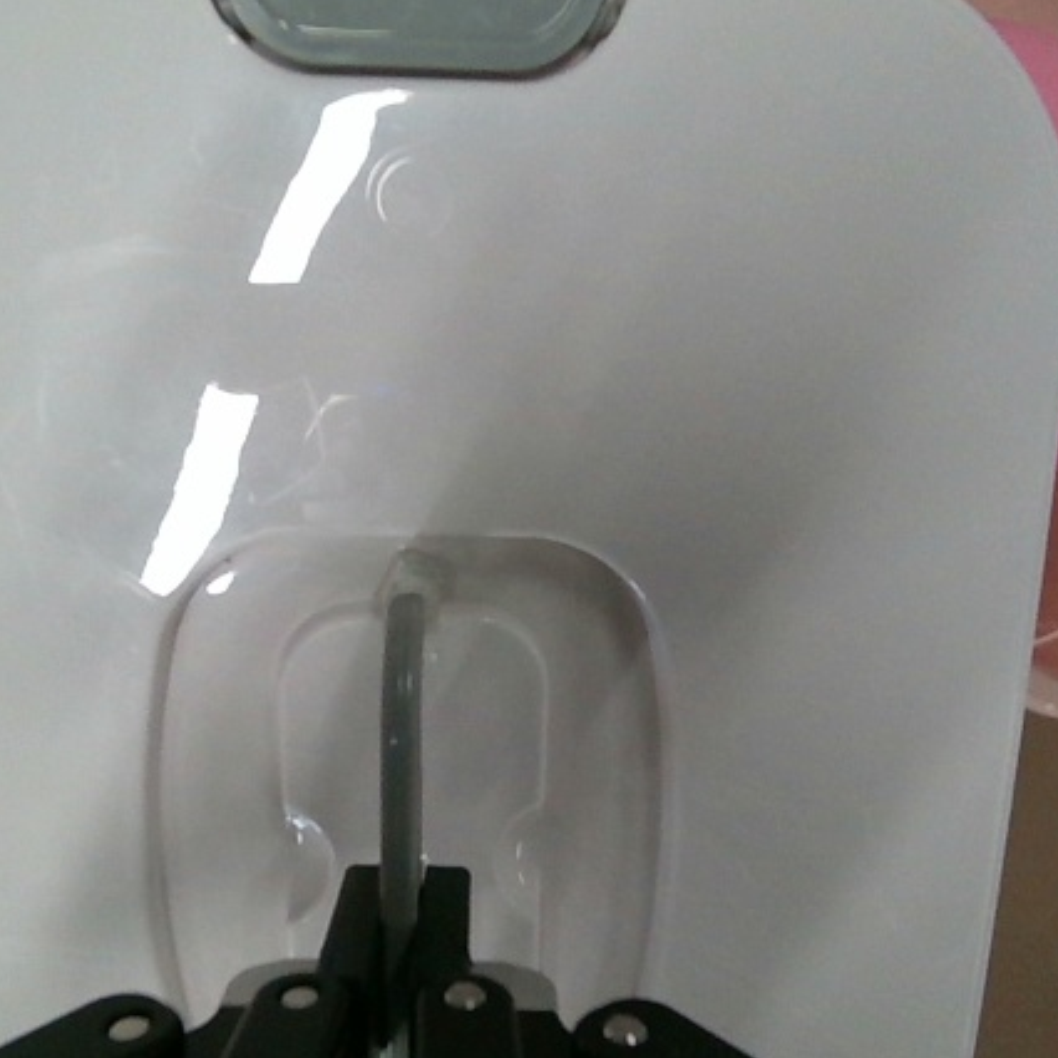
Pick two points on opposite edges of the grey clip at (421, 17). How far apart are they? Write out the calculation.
True span ~ 6.0 cm
Edges: (222, 17), (607, 17)
Span in pixels = 607 - 222 = 385 px
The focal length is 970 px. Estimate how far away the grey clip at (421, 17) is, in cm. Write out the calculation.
Depth = focal length * true span / span in pixels = 970 * 6.0 / 385 = 15.1 cm
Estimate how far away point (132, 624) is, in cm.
17.4
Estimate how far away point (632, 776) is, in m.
0.19
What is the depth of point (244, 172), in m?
0.15
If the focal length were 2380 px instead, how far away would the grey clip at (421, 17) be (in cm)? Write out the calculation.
Depth = focal length * true span / span in pixels = 2380 * 6.0 / 385 = 37.1 cm
